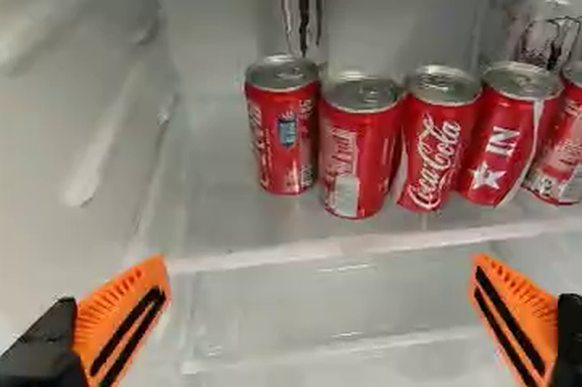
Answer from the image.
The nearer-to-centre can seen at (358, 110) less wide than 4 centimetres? no
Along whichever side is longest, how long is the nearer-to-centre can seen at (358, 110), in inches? Roughly 4.3 inches at its longest.
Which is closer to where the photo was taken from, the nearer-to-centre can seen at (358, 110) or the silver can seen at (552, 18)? I'd say the nearer-to-centre can.
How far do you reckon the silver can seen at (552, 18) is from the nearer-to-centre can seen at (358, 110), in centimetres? About 17.3 centimetres.
